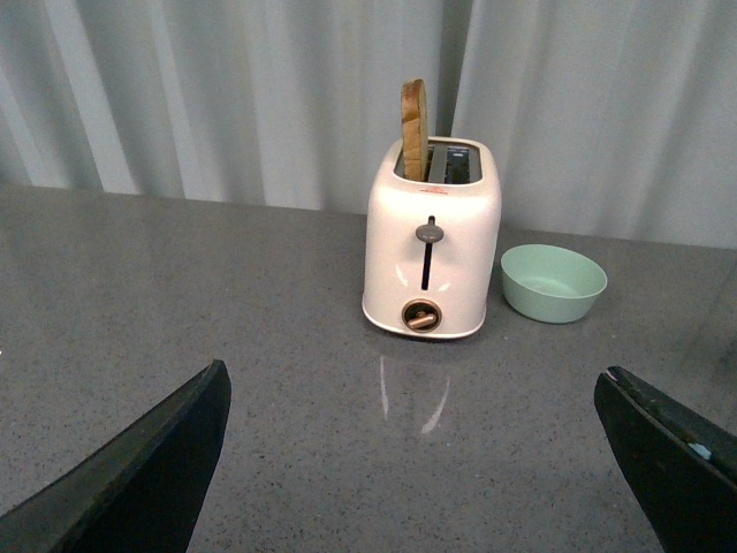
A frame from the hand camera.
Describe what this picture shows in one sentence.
A cream toaster with a slice of bread sticking out of it stands beside a mint-green bowl on a dark grey speckled surface, with a pale curtain behind and two dark gripper fingers in the foreground.

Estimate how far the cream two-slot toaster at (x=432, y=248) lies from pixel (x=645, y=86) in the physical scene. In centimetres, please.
42.5cm

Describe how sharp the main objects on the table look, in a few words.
Sharp and in focus

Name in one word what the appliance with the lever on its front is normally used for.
Toasting

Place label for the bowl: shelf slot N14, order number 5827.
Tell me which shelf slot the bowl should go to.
The bowl should go to shelf slot N14.

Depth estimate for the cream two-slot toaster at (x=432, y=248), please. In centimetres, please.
41.2cm

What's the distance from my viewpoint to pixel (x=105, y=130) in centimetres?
76.2cm

